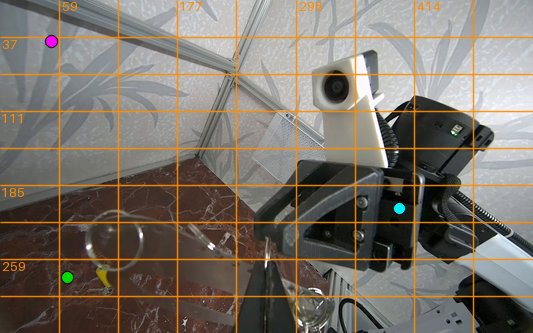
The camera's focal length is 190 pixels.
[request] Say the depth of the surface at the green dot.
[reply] 346 mm
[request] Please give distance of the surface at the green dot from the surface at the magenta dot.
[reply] 393 mm
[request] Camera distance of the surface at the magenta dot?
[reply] 317 mm
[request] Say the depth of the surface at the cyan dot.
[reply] 131 mm
